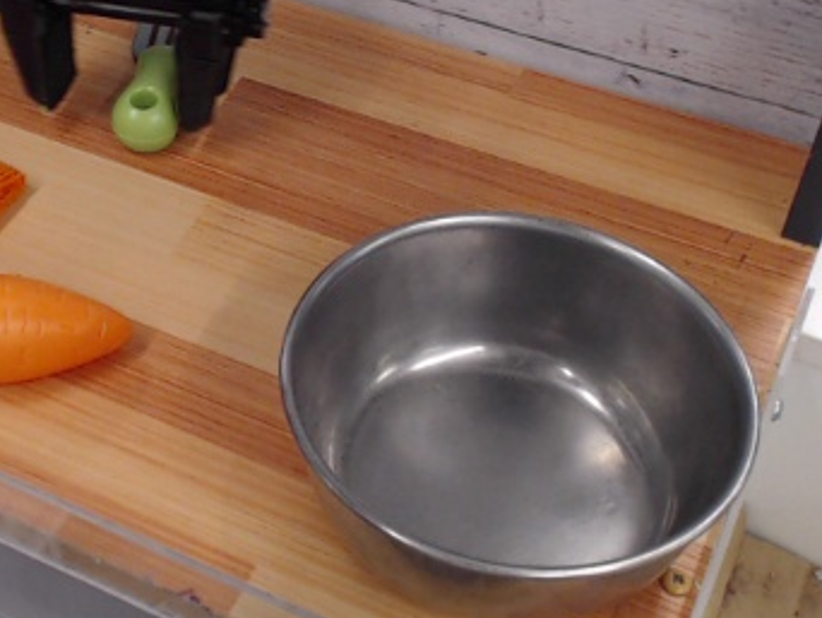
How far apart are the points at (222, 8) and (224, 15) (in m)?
0.004
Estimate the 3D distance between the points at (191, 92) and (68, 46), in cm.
5.8
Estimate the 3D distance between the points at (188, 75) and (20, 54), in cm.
6.1
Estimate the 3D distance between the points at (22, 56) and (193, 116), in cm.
6.3
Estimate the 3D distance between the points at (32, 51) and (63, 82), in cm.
2.8
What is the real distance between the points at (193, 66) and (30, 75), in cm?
6.3
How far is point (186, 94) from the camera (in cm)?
49.3
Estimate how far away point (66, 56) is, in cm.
52.3
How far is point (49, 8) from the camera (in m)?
0.498
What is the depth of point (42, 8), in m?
0.491
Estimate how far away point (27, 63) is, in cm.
50.5
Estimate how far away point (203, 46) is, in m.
0.476
